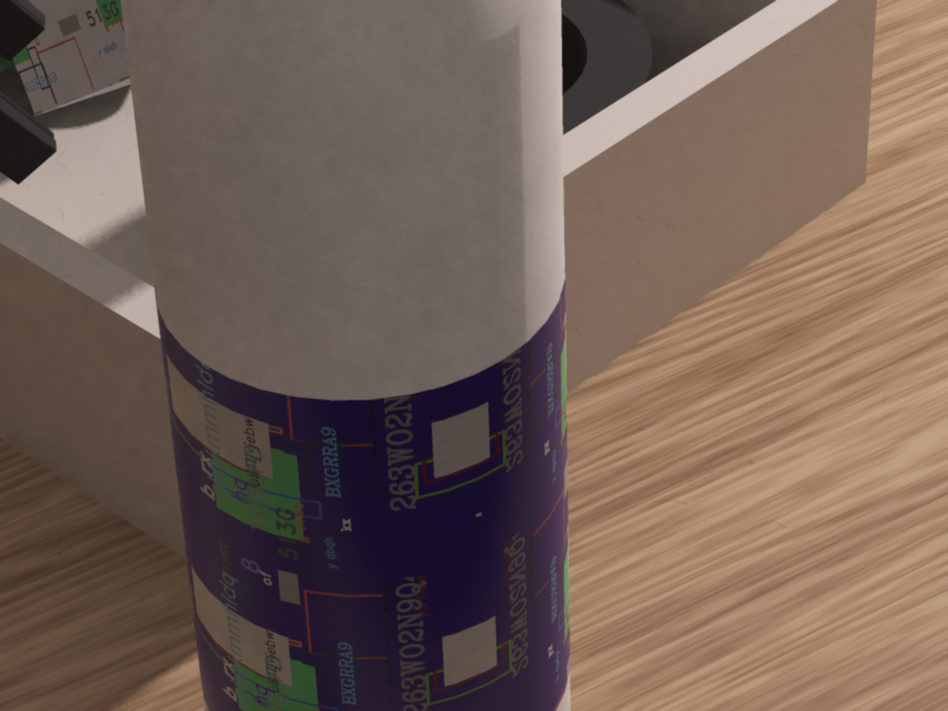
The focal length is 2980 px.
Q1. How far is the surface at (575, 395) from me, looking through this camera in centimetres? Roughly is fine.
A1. From the viewpoint of this photo, the surface at (575, 395) is 85 centimetres away.

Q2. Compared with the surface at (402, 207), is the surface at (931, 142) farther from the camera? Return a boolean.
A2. true

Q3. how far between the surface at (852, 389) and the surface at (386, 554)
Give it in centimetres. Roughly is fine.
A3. A straight line from the surface at (852, 389) to the surface at (386, 554) would be 25 centimetres long.

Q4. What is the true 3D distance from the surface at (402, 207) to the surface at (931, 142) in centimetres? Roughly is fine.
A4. The distance separating the surface at (402, 207) and the surface at (931, 142) is roughly 40 centimetres.

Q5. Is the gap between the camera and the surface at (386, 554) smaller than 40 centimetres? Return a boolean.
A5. false

